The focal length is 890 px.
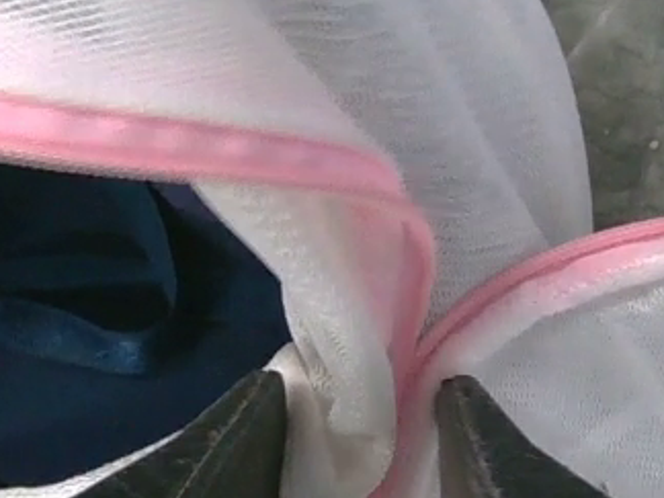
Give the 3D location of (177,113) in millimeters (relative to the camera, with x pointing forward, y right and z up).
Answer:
(102, -17, 15)

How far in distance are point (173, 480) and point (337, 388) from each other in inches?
1.36

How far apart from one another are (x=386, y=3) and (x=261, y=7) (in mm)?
25

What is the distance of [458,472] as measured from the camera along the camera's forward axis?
10.2 cm

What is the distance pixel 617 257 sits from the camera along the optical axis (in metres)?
0.137

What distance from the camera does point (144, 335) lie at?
18.4 cm

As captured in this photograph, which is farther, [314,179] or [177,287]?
[177,287]

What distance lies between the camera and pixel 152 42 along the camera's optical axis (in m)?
0.106

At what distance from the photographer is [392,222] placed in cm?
12.5

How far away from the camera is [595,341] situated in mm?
141

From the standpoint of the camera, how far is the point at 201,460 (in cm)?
10.0

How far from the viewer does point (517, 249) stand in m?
0.154

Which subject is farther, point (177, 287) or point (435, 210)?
point (177, 287)

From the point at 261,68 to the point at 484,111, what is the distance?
5.4cm

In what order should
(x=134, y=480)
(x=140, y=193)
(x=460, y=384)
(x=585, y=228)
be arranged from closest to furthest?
(x=134, y=480), (x=460, y=384), (x=585, y=228), (x=140, y=193)

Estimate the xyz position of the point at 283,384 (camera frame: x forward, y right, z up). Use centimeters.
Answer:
(13.5, -0.7, -2.0)

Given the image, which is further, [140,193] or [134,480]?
[140,193]

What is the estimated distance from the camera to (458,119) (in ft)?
0.481

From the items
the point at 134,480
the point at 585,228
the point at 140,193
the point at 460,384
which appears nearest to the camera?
the point at 134,480

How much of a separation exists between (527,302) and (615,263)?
0.59 inches

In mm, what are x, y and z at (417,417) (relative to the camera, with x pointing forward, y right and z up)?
(143, 14, -27)

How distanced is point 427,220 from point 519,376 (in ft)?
0.097

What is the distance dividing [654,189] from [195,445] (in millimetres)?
121
